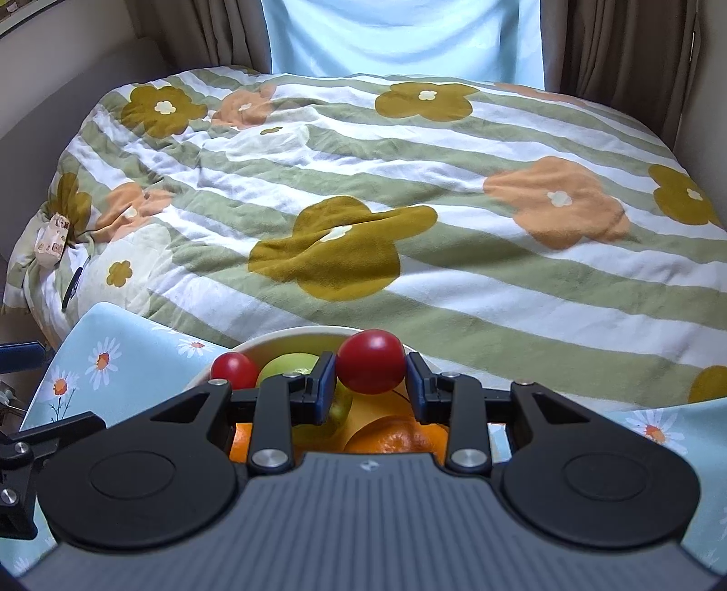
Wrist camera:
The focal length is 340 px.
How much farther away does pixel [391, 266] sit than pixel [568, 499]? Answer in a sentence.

Measured from the camera, pixel [391, 266] sits behind pixel [568, 499] by 0.455 m.

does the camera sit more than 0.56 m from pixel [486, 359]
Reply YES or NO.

NO

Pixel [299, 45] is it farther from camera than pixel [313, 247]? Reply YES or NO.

YES

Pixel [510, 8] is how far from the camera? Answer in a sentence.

From the lens, pixel [510, 8] is about 0.854 m away.

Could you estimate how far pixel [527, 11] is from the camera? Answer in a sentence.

The camera is separated from pixel [527, 11] by 0.829 m.

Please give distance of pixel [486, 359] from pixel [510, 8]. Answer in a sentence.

The estimated distance from pixel [510, 8] to pixel [486, 359] is 1.240 m.

